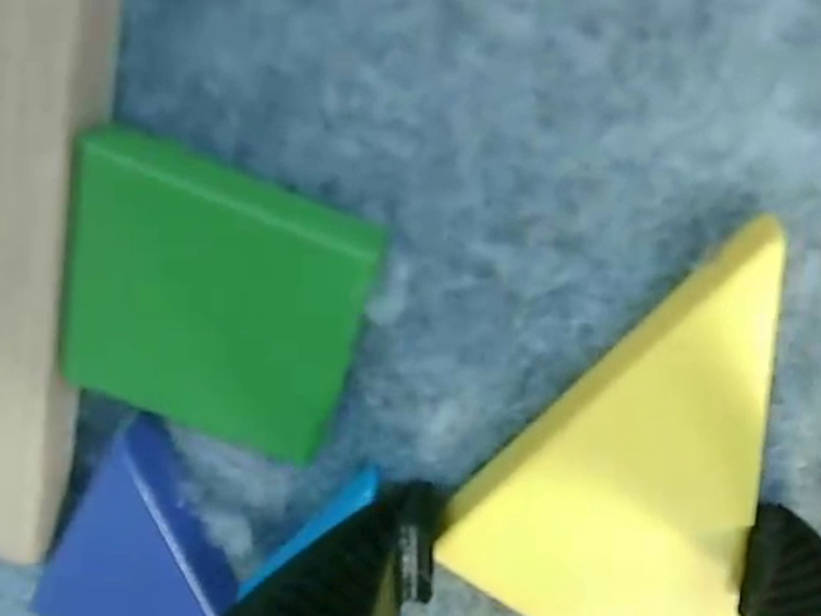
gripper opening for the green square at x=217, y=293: 4 cm
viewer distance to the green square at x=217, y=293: 9 cm
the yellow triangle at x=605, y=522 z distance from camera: 11 cm
